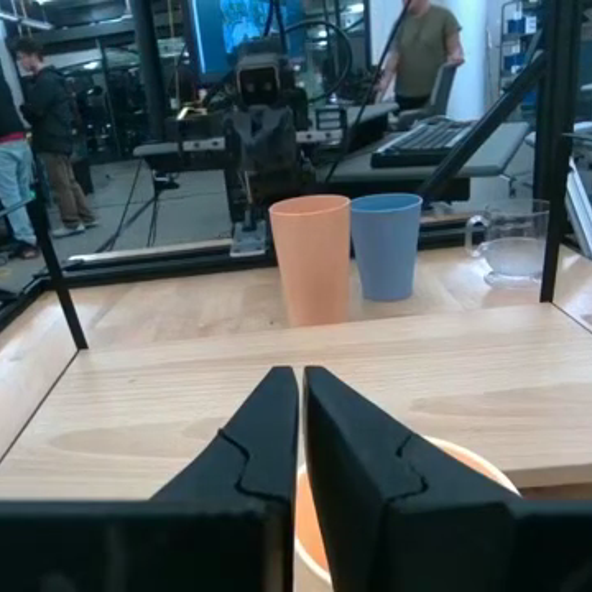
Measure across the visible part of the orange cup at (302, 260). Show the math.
Actual span: about 6.8 cm
Edge pixels: (278, 260), (349, 260)
Span in pixels = 349 - 278 = 71 px
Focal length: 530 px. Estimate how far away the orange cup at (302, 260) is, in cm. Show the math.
Distance = focal length * actual span / span in pixels = 530 * 6.8 / 71 = 50.8 cm
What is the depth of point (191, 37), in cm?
105.1
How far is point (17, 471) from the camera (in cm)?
31.3
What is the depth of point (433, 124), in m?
1.349
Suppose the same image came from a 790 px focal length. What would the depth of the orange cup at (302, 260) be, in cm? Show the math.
Distance = focal length * actual span / span in pixels = 790 * 6.8 / 71 = 75.7 cm
